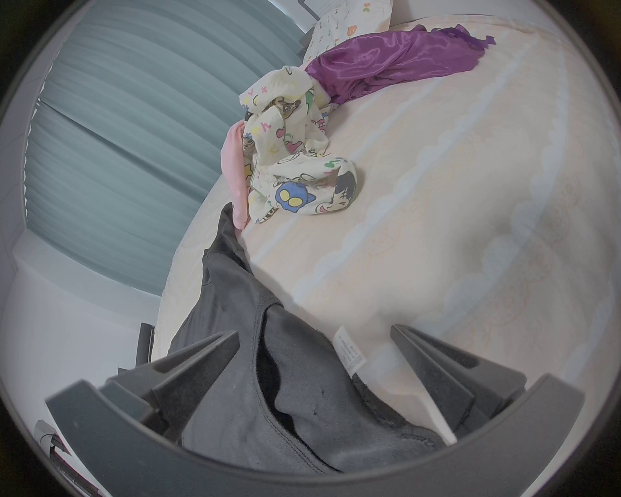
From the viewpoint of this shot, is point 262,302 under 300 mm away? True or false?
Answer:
True.
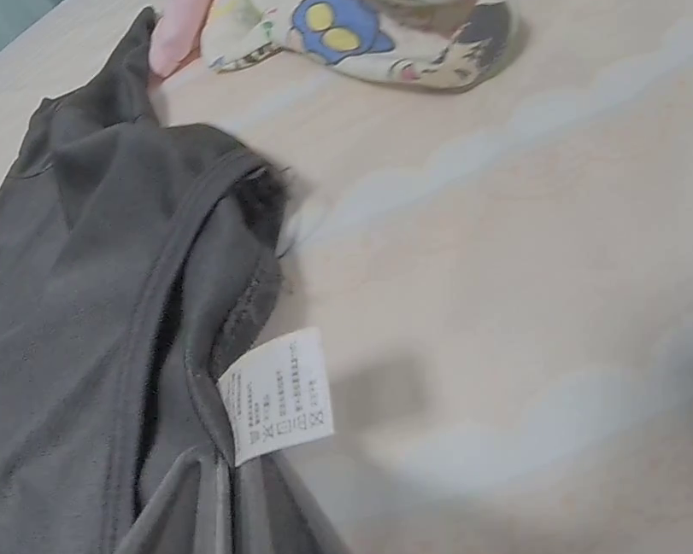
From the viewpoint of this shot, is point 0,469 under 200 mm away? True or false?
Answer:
True.
